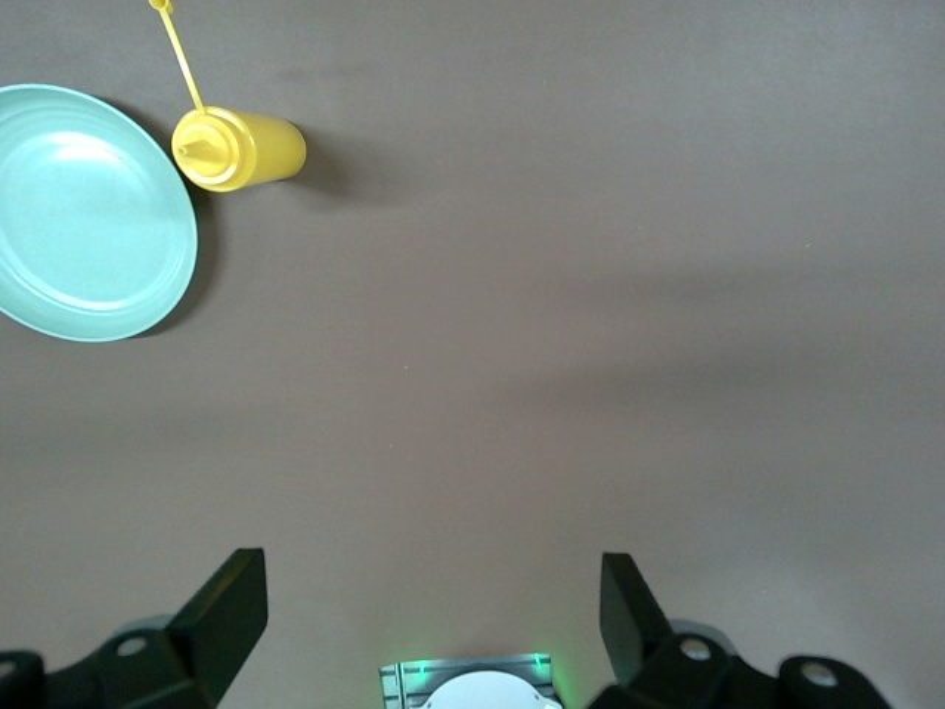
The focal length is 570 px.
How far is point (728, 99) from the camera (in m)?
0.47
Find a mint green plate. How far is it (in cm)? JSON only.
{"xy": [96, 210], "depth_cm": 46.6}
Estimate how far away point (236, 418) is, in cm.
54.1
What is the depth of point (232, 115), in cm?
33.1
